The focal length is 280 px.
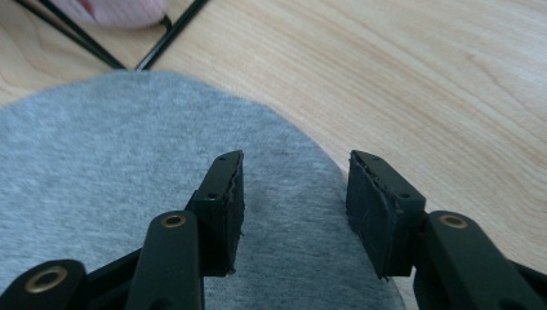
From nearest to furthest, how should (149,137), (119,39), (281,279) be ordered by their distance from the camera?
(281,279)
(149,137)
(119,39)

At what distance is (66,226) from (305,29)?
14.3cm

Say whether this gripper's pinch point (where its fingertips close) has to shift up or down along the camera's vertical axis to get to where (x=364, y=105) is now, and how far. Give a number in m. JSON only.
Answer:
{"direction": "up", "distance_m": 0.029}

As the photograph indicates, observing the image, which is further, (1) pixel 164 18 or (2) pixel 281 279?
(1) pixel 164 18

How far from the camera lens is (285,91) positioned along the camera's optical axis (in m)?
0.133

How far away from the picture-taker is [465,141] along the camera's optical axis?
0.396 feet

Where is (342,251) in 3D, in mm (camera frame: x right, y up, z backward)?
(22, -31, -90)

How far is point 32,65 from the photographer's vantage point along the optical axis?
14.6 cm

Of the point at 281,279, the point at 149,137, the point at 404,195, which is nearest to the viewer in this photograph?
the point at 404,195

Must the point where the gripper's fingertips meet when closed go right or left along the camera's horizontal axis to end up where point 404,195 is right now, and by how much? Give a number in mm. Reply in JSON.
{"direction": "right", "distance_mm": 23}

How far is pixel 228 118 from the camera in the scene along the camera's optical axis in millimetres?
124

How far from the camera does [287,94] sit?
0.132m

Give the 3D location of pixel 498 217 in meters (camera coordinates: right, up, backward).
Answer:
(0.091, -0.025, -0.112)

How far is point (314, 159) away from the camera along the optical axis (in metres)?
0.113

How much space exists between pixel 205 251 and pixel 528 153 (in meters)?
0.136

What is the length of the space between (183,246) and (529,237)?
0.429 feet

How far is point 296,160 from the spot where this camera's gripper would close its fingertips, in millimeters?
5

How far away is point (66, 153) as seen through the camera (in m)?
0.128

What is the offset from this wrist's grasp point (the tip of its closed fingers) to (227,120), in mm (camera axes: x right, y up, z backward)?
(-29, 21, -11)

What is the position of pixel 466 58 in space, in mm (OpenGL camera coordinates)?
(91, 45, -131)

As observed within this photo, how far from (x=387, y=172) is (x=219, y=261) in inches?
2.03

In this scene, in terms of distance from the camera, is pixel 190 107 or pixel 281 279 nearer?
pixel 281 279

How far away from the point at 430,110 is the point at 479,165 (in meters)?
0.031

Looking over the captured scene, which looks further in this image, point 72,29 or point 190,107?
point 72,29

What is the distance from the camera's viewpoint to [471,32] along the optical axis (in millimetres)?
134

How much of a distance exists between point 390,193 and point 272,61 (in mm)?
92

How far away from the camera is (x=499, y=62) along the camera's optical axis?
0.423 feet
